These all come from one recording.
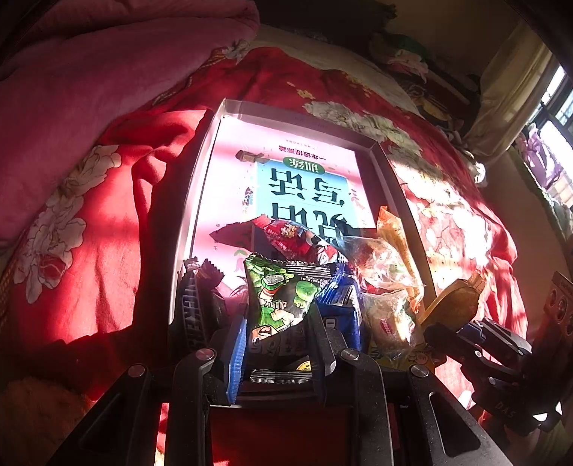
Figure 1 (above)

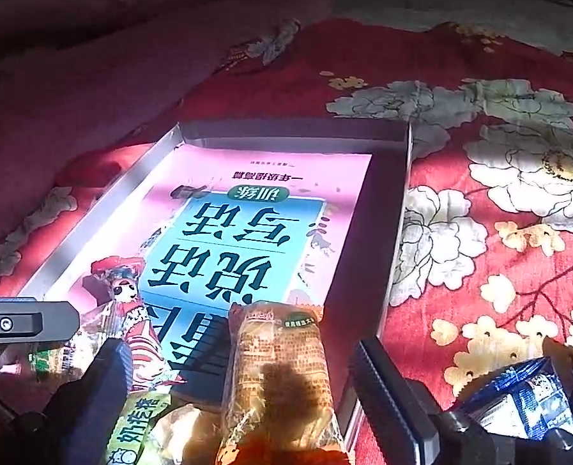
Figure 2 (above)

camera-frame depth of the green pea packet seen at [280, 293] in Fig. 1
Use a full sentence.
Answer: Looking through the camera, the green pea packet seen at [280, 293] in Fig. 1 is about 10.8 centimetres away.
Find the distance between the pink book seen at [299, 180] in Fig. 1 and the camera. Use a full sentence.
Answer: Seen from the camera, the pink book seen at [299, 180] in Fig. 1 lies at a depth of 24.4 centimetres.
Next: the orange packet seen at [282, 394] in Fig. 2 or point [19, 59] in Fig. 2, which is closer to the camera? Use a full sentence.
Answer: For the orange packet seen at [282, 394] in Fig. 2 versus point [19, 59] in Fig. 2, closer to the camera is the orange packet seen at [282, 394] in Fig. 2.
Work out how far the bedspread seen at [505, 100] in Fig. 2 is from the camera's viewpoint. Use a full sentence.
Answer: The camera's distance to the bedspread seen at [505, 100] in Fig. 2 comes out to 35.7 centimetres.
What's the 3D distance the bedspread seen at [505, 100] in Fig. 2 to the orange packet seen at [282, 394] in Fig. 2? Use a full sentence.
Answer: The bedspread seen at [505, 100] in Fig. 2 and the orange packet seen at [282, 394] in Fig. 2 are 38.2 centimetres apart.
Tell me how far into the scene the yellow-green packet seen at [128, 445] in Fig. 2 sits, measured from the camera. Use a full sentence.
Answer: The camera sees the yellow-green packet seen at [128, 445] in Fig. 2 at a depth of 13.5 centimetres.
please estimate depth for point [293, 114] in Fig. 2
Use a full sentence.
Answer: Measured from the camera, point [293, 114] in Fig. 2 is 39.8 centimetres away.
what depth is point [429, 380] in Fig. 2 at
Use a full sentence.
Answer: As far as I can tell, point [429, 380] in Fig. 2 is 16.8 centimetres from the camera.
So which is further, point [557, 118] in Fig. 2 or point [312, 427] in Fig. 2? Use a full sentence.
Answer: Checking point [557, 118] in Fig. 2 against point [312, 427] in Fig. 2, the farther from the camera turns out to be point [557, 118] in Fig. 2.
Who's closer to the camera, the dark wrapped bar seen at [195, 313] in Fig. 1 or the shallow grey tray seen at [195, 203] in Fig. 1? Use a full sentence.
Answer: Of the shallow grey tray seen at [195, 203] in Fig. 1 and the dark wrapped bar seen at [195, 313] in Fig. 1, the one nearer the lens is the dark wrapped bar.
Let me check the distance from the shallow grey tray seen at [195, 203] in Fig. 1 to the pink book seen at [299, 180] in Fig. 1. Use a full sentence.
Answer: Taking depth into account, the shallow grey tray seen at [195, 203] in Fig. 1 and the pink book seen at [299, 180] in Fig. 1 are 11.4 centimetres apart.
